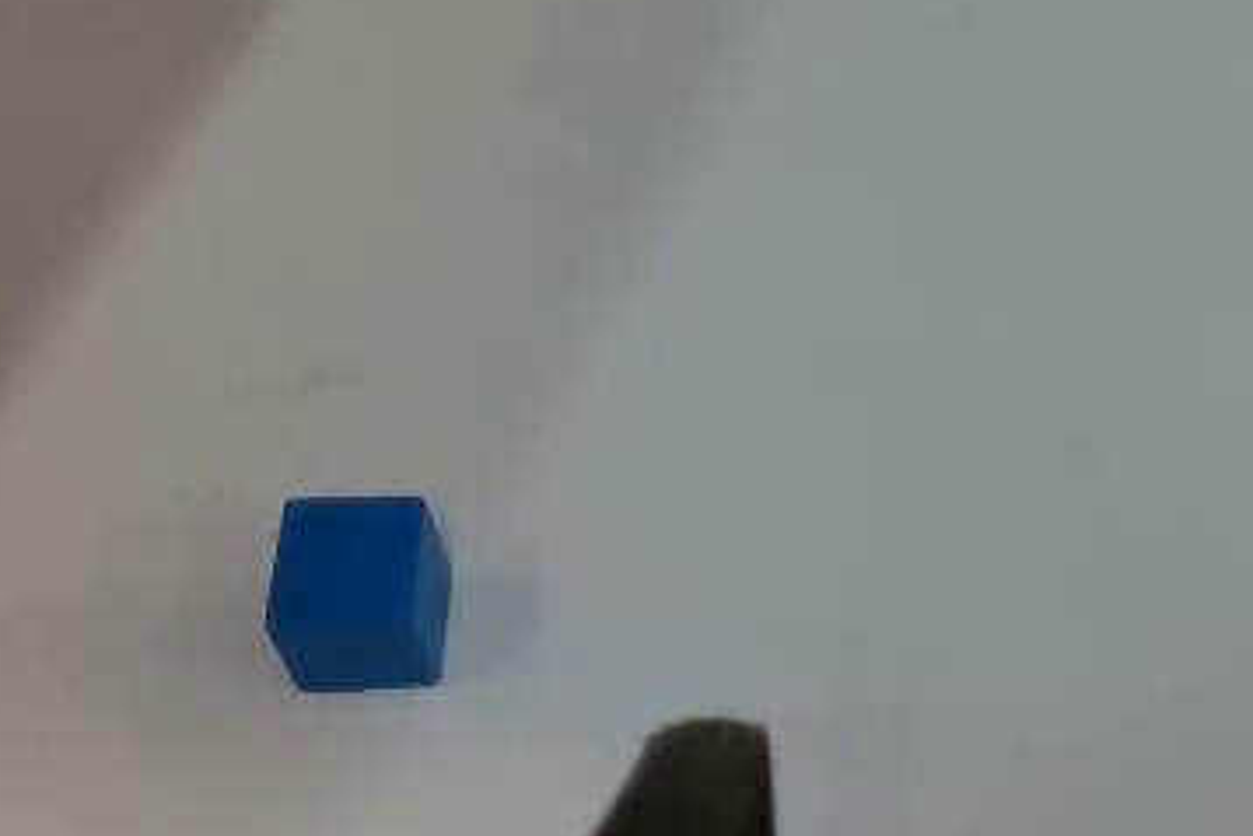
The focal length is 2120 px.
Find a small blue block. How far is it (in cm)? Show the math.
Pixel: (358, 585)
Opposite edges: (358, 498), (358, 690)
Span in pixels = 690 − 498 = 192 px
Real span ≈ 4.0 cm
Depth = focal length × real span ÷ span in pixels = 2120 × 4.0 ÷ 192 = 44.2 cm
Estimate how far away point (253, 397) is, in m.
0.494
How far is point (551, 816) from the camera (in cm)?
42.7
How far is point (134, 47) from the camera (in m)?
0.572
